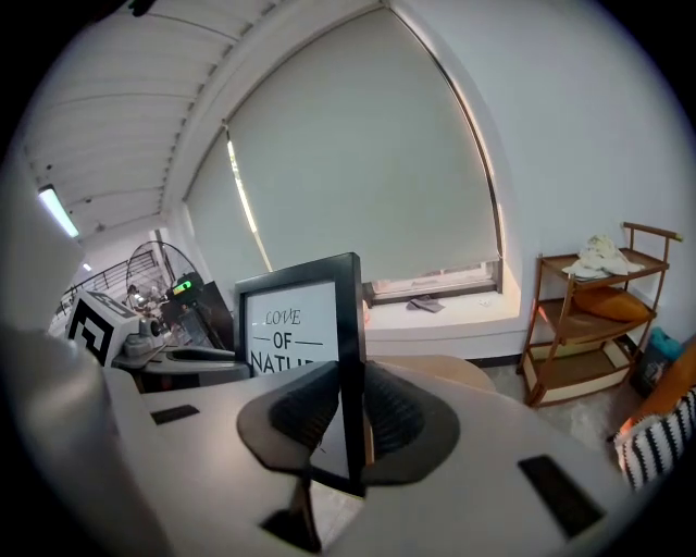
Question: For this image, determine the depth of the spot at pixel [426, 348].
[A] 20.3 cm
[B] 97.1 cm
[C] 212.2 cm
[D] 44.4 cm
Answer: B

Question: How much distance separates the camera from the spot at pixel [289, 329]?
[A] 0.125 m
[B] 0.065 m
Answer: A

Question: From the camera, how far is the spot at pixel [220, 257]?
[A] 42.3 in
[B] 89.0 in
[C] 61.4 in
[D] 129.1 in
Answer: B

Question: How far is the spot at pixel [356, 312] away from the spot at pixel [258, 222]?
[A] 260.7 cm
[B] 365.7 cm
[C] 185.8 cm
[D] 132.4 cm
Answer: C

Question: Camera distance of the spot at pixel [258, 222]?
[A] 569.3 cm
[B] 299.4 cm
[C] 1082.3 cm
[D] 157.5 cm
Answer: D

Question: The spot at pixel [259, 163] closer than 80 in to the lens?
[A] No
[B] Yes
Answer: B

